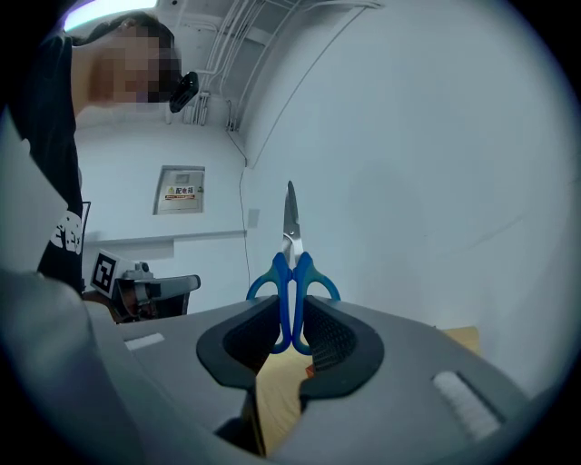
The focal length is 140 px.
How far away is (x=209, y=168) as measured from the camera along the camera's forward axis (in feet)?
4.434

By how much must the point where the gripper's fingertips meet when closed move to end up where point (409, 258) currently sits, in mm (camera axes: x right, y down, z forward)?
(359, 33, 223)

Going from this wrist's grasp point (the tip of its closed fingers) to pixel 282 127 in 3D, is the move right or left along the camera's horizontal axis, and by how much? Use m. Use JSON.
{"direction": "left", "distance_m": 0.059}

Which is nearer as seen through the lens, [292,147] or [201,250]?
[292,147]

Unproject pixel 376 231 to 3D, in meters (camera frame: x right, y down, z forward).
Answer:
(0.289, 0.006, 0.424)

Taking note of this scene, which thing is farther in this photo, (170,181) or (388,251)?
(170,181)

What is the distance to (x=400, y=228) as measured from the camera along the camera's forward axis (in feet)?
1.161

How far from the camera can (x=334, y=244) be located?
0.583m

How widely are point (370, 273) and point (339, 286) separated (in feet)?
0.555

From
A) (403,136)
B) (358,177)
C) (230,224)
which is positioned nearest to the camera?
(403,136)

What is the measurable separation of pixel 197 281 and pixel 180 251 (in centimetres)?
115.6

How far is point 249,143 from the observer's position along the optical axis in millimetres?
1492

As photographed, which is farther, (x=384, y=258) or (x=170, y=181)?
(x=170, y=181)

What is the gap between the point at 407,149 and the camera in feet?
1.012

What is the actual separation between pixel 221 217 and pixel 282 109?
1.097 m

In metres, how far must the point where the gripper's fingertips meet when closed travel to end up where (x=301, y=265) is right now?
0.028

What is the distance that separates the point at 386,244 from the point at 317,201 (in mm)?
373

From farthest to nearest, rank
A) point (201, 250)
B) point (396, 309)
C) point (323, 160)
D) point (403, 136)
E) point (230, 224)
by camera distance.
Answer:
point (230, 224), point (201, 250), point (323, 160), point (396, 309), point (403, 136)

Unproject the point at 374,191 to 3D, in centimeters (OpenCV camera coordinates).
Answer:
(28.4, -13.1, 42.0)

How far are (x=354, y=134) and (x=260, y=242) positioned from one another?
3.517 ft

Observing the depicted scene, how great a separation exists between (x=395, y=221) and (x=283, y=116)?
1054 millimetres

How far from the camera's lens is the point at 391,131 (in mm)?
335

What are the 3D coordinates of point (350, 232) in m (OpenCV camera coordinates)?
(0.232, 0.010, 0.511)

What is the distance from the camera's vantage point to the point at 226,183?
1.395m

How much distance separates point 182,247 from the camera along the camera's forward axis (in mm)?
1024

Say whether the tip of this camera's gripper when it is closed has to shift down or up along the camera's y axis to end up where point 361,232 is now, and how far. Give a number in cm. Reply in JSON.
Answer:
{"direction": "up", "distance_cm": 4.0}

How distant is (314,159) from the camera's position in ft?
2.153
